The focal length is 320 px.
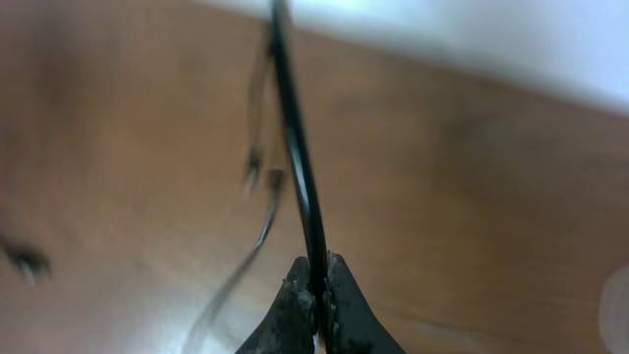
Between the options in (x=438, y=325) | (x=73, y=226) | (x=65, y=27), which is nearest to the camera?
(x=438, y=325)

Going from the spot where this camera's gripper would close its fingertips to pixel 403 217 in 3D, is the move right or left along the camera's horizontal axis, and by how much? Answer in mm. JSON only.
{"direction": "right", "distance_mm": 102}

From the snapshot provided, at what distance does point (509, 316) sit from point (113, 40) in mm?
568

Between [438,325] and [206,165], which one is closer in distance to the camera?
[438,325]

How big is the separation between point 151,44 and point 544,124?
492 mm

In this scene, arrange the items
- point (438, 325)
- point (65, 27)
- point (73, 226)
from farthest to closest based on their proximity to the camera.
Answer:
1. point (65, 27)
2. point (73, 226)
3. point (438, 325)

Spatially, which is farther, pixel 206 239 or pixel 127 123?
pixel 127 123

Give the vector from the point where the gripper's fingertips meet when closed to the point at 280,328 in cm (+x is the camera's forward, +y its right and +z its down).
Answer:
(-3.3, -0.6, -0.5)

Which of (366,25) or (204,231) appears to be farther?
(366,25)

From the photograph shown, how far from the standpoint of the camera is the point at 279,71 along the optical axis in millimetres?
395

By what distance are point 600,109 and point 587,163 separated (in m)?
0.07

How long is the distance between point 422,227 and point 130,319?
1.087 ft

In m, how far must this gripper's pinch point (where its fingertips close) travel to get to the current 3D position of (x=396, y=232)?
0.28

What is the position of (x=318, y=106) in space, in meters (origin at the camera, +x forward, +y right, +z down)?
(0.383, 0.009, -0.083)

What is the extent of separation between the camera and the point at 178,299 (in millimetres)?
342

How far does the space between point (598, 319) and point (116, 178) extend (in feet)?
1.80

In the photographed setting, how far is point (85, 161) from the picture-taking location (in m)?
0.38

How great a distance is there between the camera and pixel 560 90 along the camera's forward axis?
0.38 meters

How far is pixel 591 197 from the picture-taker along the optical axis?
0.35 metres

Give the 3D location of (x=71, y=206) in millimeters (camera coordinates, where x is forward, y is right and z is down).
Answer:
(365, -278, 35)

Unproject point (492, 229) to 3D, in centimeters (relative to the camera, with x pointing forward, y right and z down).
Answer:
(35.0, 20.0, 6.0)

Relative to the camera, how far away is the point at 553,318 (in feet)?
1.08

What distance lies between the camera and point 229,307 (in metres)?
0.34

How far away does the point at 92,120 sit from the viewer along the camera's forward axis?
15.18 inches

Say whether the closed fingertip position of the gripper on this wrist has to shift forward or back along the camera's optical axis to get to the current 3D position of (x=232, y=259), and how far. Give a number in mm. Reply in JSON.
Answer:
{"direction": "forward", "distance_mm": 255}

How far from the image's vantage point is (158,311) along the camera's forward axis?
0.34 metres

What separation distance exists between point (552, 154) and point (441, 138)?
12.9 cm
